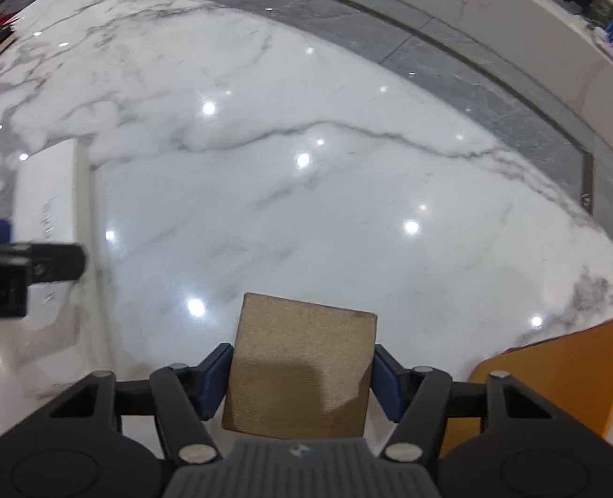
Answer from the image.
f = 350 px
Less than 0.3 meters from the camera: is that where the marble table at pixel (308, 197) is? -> yep
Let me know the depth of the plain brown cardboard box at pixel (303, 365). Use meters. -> 0.115 meters
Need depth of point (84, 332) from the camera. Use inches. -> 5.4 inches
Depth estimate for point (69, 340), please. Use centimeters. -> 13.5 centimeters
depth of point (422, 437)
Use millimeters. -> 59 millimeters
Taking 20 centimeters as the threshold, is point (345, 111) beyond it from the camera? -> yep
